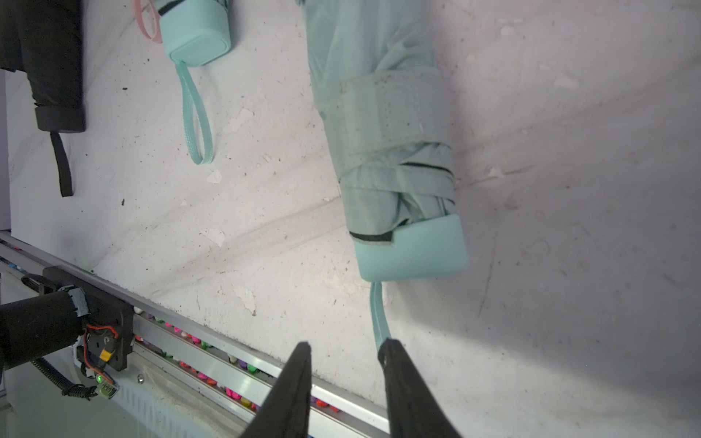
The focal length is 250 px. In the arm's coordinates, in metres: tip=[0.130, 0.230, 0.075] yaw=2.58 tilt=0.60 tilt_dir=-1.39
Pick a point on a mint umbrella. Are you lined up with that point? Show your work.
Mint umbrella: pixel (382, 144)
Where the gripper would land if it went straight down: (389, 301)
Offset right in the image ≈ 0.007 m, ignoring height (the point only appears left of the landing spot because of the viewpoint)
Offset up in the image ≈ 0.080 m
Image right, in the arm's axes = (cos(yaw), sin(yaw)) = (cos(2.58), sin(2.58)) = (-0.846, 0.533)
Image up, in the arm's axes = (-sin(yaw), cos(yaw)) = (-0.533, -0.846)
Move = offset right × image right + offset up × image up = 0.007 × (-0.846, 0.533) + 0.080 × (-0.533, -0.846) = (-0.049, -0.064) m
Goal = tip + move = (0.130, 0.230) + (-0.049, -0.064) = (0.081, 0.166) m
Length of the move = √((-0.049)² + (-0.064)²) = 0.081 m
Lined up (within 0.02 m)? 0.081 ≥ 0.02, so no
